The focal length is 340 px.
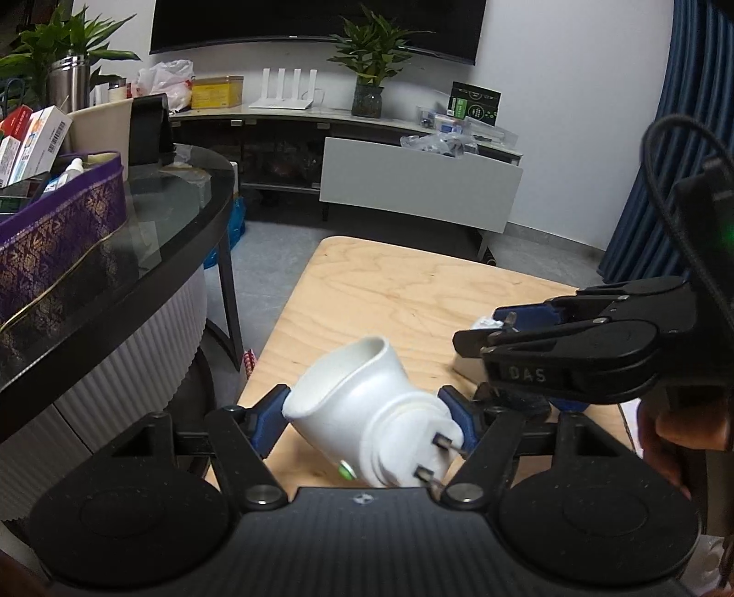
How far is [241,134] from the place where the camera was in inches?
39.52

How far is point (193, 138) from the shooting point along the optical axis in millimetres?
1009

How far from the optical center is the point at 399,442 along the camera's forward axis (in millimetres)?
117

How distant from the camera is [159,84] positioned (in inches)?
34.68

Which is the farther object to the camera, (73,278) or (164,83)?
(164,83)

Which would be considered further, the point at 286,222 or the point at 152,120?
the point at 286,222

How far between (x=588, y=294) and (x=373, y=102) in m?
1.101

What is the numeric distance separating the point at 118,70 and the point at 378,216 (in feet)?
5.125

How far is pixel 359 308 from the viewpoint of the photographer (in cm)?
30.2

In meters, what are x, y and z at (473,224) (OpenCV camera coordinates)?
(0.352, -0.288, 1.045)

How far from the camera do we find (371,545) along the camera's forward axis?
0.047 m

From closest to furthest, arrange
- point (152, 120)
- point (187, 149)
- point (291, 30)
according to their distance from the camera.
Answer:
point (152, 120) < point (187, 149) < point (291, 30)

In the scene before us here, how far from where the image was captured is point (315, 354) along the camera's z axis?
25.0 cm

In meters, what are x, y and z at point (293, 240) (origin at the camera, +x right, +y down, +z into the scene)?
(-0.254, -0.259, 1.182)

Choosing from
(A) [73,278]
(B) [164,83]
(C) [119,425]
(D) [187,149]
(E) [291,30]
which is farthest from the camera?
(E) [291,30]

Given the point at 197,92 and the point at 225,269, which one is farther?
the point at 197,92

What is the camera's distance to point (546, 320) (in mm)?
211

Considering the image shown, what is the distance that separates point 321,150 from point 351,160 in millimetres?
188

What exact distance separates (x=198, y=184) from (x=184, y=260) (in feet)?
0.529

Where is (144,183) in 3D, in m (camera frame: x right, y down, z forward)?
(-0.270, -0.159, 0.335)

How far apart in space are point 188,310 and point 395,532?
15.62 inches

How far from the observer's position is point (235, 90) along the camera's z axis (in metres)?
1.080

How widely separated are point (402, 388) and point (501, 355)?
6.2 centimetres
